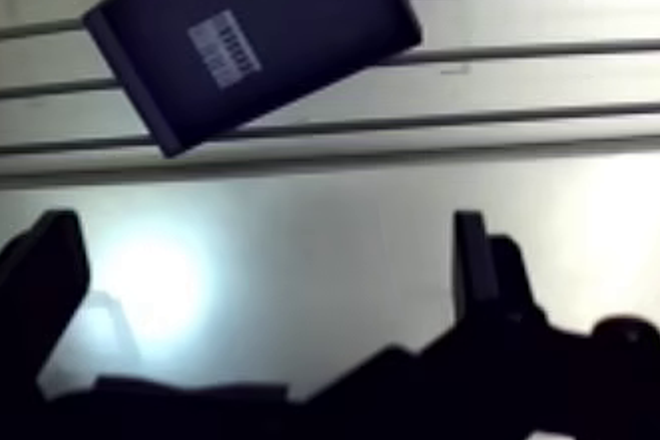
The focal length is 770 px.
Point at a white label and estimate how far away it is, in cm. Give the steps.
Location: (220, 42)
Endpoints: (207, 18), (241, 79)
Apparent size = sqrt((241 - 207)**2 + (79 - 18)**2) = 70 px
Real size ~ 5.1 cm
Depth = focal length * real size / apparent size = 770 * 5.1 / 70 = 56.1 cm
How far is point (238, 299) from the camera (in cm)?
62.4
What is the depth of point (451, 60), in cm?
54.9
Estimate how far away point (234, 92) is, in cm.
55.2
